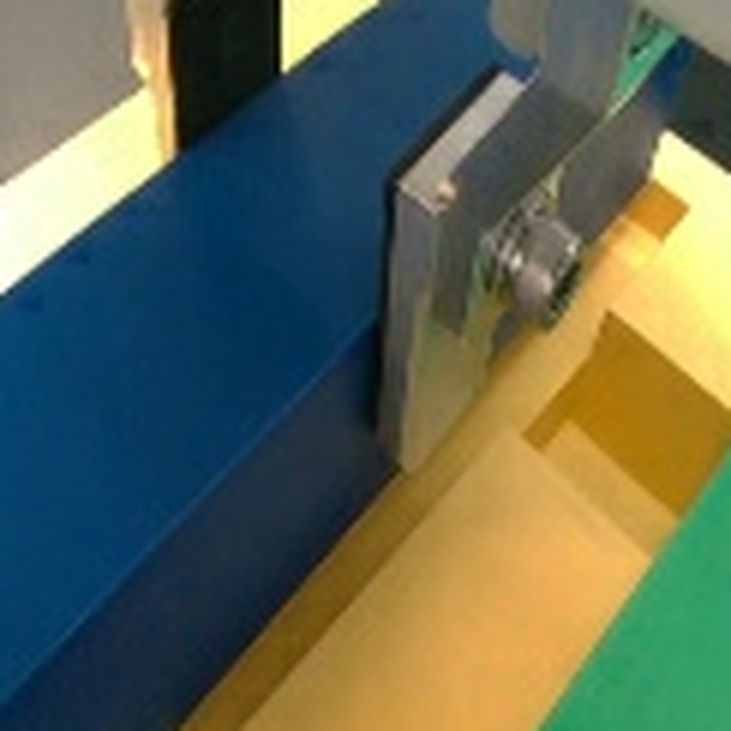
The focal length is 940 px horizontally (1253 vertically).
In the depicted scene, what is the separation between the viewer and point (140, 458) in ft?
0.358

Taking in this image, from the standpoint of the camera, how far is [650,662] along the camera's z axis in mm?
116

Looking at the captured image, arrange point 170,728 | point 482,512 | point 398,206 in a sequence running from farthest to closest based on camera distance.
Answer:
point 482,512, point 170,728, point 398,206

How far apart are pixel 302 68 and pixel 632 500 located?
9.7cm

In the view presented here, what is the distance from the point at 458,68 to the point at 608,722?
8.3 centimetres

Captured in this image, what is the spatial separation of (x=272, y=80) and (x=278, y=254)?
31 mm

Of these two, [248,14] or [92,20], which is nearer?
[248,14]

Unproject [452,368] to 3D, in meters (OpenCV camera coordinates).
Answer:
(0.012, 0.001, 0.131)

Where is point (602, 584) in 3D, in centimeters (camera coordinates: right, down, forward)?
(3.8, 2.7, 15.5)

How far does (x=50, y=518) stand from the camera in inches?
4.04

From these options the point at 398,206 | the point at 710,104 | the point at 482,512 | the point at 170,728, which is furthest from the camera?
the point at 710,104

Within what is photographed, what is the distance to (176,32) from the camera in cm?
13.1

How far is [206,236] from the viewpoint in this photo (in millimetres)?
131

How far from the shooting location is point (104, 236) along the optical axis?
0.420 ft

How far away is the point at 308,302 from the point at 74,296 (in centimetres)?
3.1

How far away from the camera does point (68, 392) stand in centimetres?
11.3

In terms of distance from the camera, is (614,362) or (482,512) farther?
(614,362)

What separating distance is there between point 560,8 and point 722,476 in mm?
54

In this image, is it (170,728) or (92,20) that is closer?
(170,728)

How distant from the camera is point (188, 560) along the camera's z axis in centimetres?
11.2

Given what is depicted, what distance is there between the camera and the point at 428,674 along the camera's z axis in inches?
5.58

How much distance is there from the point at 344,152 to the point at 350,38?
0.023 metres

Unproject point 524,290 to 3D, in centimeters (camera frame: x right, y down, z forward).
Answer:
(1.9, -0.7, 11.8)
